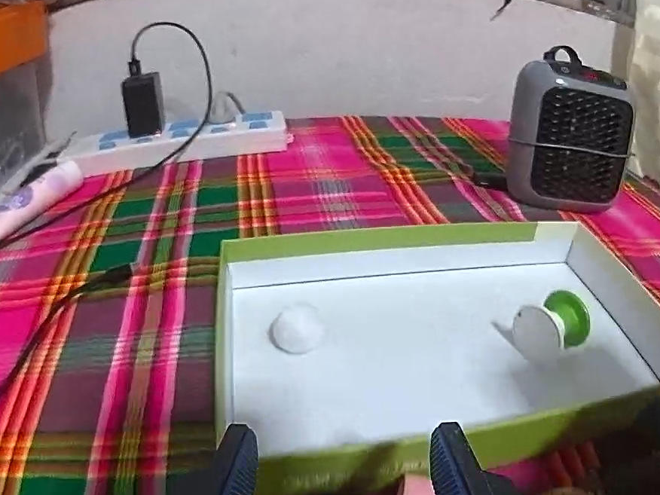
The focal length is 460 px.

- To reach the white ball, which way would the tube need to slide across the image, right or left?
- Right.
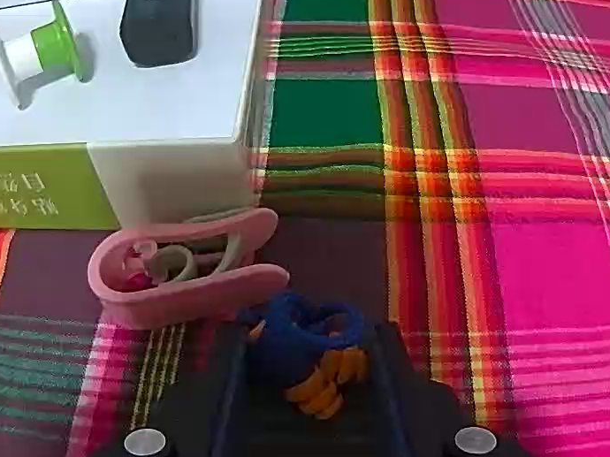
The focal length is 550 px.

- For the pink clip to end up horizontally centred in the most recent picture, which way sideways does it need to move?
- Right.
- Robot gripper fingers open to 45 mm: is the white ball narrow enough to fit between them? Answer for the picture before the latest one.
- Yep.
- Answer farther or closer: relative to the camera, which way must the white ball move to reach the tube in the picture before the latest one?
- Farther.
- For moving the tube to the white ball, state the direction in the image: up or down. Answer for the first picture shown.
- Down.
